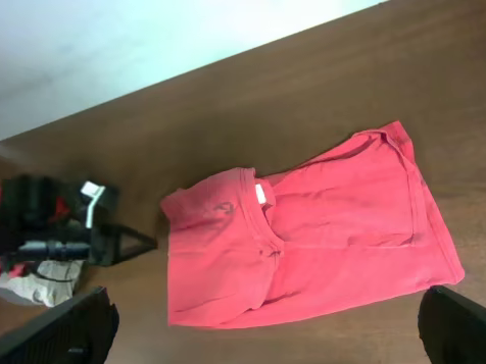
Operator: How far apart are the fingertips and the red cloth seen at x=344, y=246?
Options: 989 millimeters | 440 millimeters | 659 millimeters | 293 millimeters
Robot: 440 millimeters
